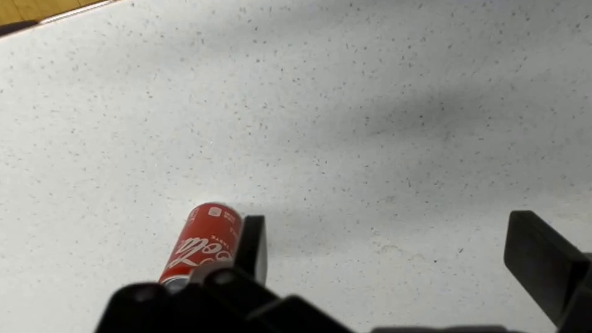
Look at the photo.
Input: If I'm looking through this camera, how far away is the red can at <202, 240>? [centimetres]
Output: 38.8 centimetres from the camera.
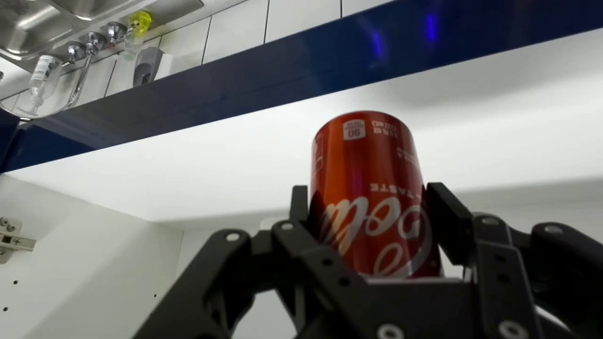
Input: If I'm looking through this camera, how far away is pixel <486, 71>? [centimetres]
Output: 22.6 centimetres from the camera.
